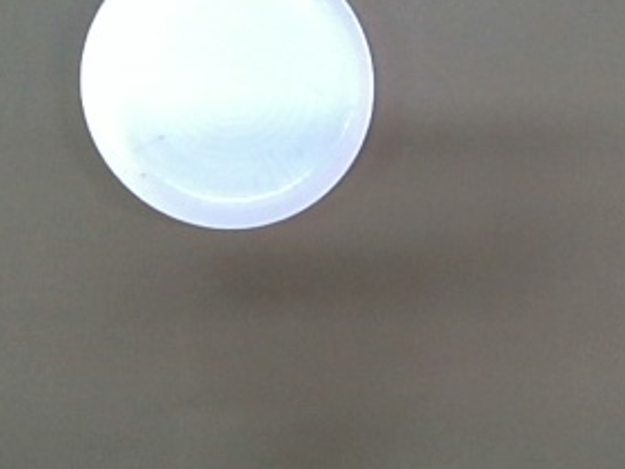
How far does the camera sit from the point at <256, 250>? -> Looks like 59.5 centimeters.
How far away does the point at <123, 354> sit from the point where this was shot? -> Roughly 61.8 centimeters from the viewpoint.
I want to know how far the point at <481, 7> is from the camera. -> Roughly 54.6 centimeters.
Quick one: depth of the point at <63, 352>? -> The point at <63, 352> sits about 61.8 centimeters away.
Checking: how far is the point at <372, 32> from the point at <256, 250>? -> The distance is about 16.7 centimeters.
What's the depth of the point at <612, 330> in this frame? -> 61.2 centimeters, roughly.
